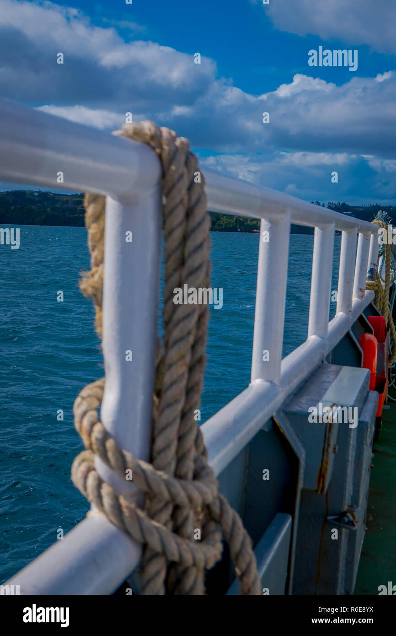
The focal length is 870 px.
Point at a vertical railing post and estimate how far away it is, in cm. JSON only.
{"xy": [129, 326], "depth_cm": 98.7}
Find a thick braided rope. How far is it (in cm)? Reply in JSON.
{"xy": [173, 401], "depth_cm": 101.2}
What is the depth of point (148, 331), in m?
1.005
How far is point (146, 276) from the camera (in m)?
0.987
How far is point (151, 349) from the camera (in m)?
1.013
